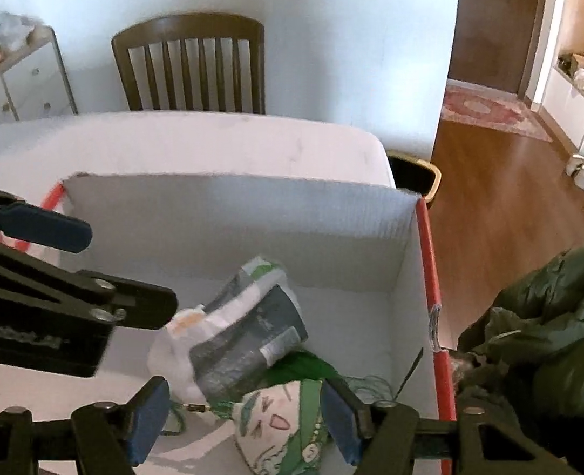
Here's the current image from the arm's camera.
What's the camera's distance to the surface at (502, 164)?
It's roughly 191.9 centimeters from the lens.
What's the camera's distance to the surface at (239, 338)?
It's roughly 26.7 centimeters from the lens.
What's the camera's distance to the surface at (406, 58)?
It's roughly 111.2 centimeters from the lens.
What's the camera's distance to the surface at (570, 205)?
It's roughly 172.9 centimeters from the lens.
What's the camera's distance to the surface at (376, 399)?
It's roughly 26.9 centimeters from the lens.
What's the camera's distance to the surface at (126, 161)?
It's roughly 49.4 centimeters from the lens.
